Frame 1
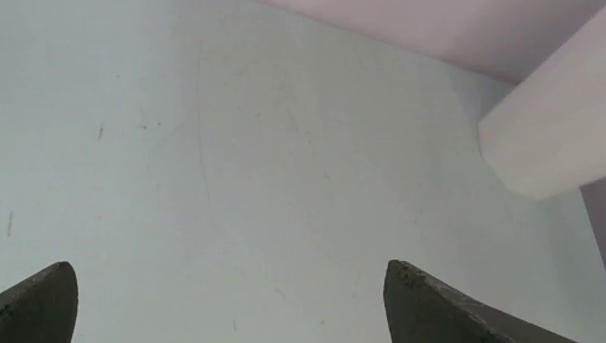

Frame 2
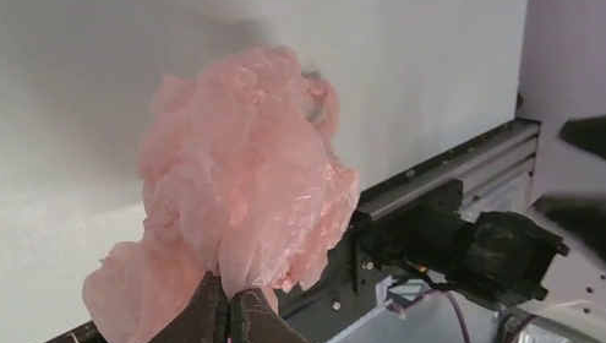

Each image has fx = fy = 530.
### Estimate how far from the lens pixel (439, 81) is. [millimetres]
Approximately 598 millimeters

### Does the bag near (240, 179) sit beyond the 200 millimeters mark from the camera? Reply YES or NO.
NO

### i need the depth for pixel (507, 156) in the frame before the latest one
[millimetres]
Approximately 820 millimeters

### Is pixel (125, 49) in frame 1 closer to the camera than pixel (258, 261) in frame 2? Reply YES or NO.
NO

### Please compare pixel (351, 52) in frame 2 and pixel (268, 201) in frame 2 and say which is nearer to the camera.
Pixel (268, 201) in frame 2

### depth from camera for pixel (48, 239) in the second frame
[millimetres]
Approximately 315 millimeters

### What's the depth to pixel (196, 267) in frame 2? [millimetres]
Approximately 145 millimeters

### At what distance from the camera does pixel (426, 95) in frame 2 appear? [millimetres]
Approximately 586 millimeters

